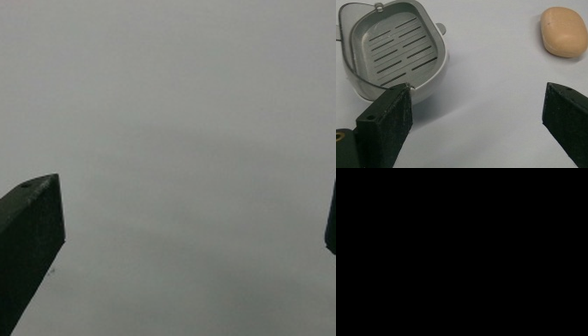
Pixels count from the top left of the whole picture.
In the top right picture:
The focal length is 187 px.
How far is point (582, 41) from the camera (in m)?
0.224
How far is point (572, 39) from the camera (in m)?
0.223
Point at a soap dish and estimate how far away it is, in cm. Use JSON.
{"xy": [393, 52], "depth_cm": 18.6}
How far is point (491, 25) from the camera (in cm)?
27.0
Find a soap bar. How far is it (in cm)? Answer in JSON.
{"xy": [564, 32], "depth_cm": 22.8}
